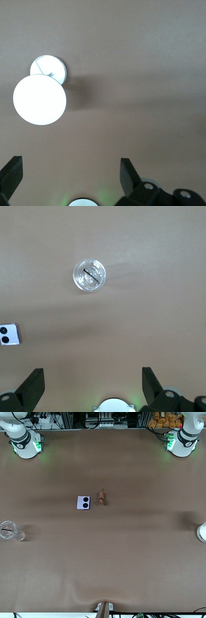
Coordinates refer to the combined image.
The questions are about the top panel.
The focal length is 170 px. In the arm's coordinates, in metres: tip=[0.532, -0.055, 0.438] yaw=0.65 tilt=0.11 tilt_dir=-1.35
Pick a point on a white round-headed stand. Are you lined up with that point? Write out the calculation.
White round-headed stand: pixel (40, 99)
Where the gripper would land: (84, 99)
Error right in the picture ≈ -0.092 m
Error up in the picture ≈ 0.036 m
Picture right, in the arm's axes = (cos(yaw), sin(yaw)) = (cos(0.65), sin(0.65)) = (0.796, 0.605)
Picture up, in the arm's axes = (-sin(yaw), cos(yaw)) = (-0.605, 0.796)
Move = error right * picture right + error up * picture up = -0.092 * (0.796, 0.605) + 0.036 * (-0.605, 0.796) = (-0.095, -0.027) m
Target = tip + move = (0.532, -0.055) + (-0.095, -0.027) = (0.437, -0.082) m
Distance to move = sqrt((-0.095)^2 + (-0.027)^2) = 0.099 m
Lined up (within 0.02 m)? 0.099 >= 0.02, so no
